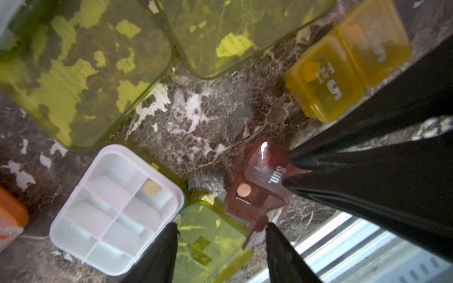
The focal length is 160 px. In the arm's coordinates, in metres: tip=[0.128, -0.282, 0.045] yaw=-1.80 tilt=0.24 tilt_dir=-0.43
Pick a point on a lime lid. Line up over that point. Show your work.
Lime lid: pixel (211, 247)
Where the gripper would land: (219, 194)
Error right in the image: about -0.008 m
Error up in the image: about -0.050 m
Image right, in the arm's axes = (cos(yaw), sin(yaw)) = (cos(-1.80), sin(-1.80)) = (-0.227, -0.974)
Image up, in the arm's axes = (-sin(yaw), cos(yaw)) = (0.974, -0.227)
Move = error right * image right + error up * image up = -0.008 * (-0.227, -0.974) + (-0.050) * (0.974, -0.227) = (-0.047, 0.019) m
Goal = tip + move = (0.128, -0.282) + (-0.047, 0.019) = (0.081, -0.263) m
Length of the move = sqrt((-0.047)^2 + 0.019^2) = 0.051 m
Lined up already (within 0.02 m)? 0.051 >= 0.02, so no
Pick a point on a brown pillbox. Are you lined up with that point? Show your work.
Brown pillbox: pixel (245, 195)
Where the gripper would land: (219, 194)
Error right in the image: about 0.017 m
Error up in the image: about 0.011 m
Image right, in the arm's axes = (cos(yaw), sin(yaw)) = (cos(-1.80), sin(-1.80)) = (-0.227, -0.974)
Image up, in the arm's axes = (-sin(yaw), cos(yaw)) = (0.974, -0.227)
Move = error right * image right + error up * image up = 0.017 * (-0.227, -0.974) + 0.011 * (0.974, -0.227) = (0.007, -0.019) m
Goal = tip + move = (0.128, -0.282) + (0.007, -0.019) = (0.135, -0.301) m
Length of the move = sqrt(0.007^2 + (-0.019)^2) = 0.02025 m
Lined up (within 0.02 m)? 0.02025 >= 0.02, so no
